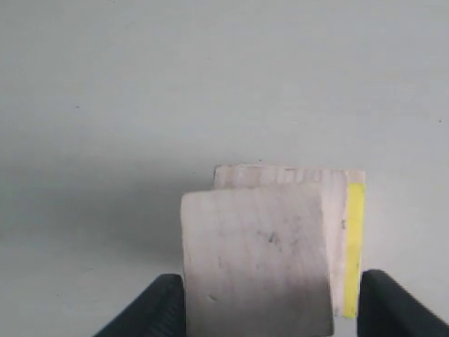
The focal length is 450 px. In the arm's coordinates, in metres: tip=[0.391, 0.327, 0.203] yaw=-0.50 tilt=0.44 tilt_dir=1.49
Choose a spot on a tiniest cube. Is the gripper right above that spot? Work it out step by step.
Tiniest cube: at (255, 262)
Spot straight below the gripper: (273, 306)
Gap right in the picture ≈ -0.004 m
Gap up in the picture ≈ 0.011 m
Picture right, in the arm's axes = (cos(yaw), sin(yaw)) = (cos(-0.50), sin(-0.50)) = (0.878, -0.479)
Picture up, in the arm's axes = (-sin(yaw), cos(yaw)) = (0.479, 0.878)
Move = gap right × picture right + gap up × picture up = -0.004 × (0.878, -0.479) + 0.011 × (0.479, 0.878) = (0.002, 0.012) m
Goal = tip + move = (0.391, 0.327) + (0.002, 0.012) = (0.393, 0.339) m
Distance to move = √(0.002² + 0.012²) = 0.012 m
Lined up (within 0.02 m)? 0.012 < 0.02, so yes
